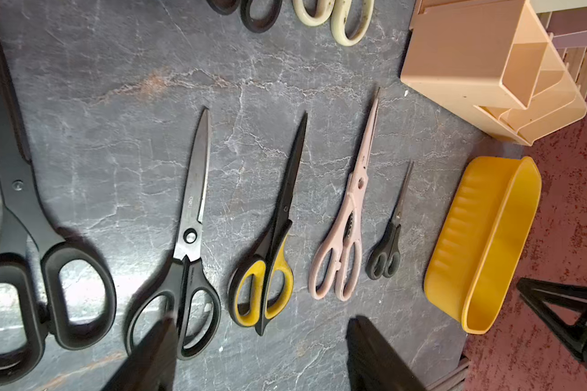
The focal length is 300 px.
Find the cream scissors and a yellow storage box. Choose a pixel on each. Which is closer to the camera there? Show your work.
Cream scissors: pixel (344, 235), depth: about 31.9 cm
Yellow storage box: pixel (494, 206), depth: about 40.0 cm
Compare the depths: 31.9 < 40.0
Answer: cream scissors
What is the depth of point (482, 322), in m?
0.470
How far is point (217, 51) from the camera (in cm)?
20.1
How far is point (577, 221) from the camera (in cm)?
57.1
